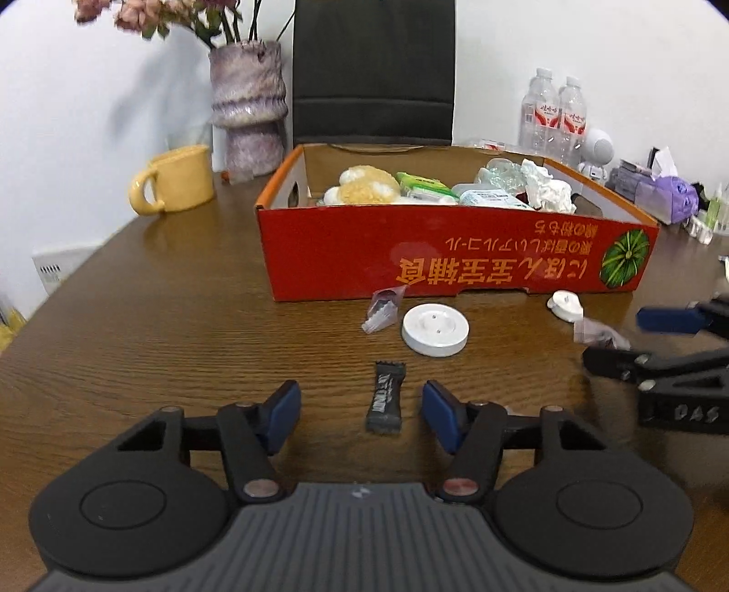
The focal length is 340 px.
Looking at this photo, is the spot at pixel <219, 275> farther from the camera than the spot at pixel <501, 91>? no
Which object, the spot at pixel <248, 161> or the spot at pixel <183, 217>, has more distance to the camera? the spot at pixel <248, 161>
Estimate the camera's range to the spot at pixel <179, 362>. 19.1 cm
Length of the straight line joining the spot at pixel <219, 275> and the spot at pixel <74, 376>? 15.1 cm
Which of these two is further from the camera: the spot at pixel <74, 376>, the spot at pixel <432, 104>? the spot at pixel <432, 104>
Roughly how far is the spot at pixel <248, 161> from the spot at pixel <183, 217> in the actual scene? 18.4 cm
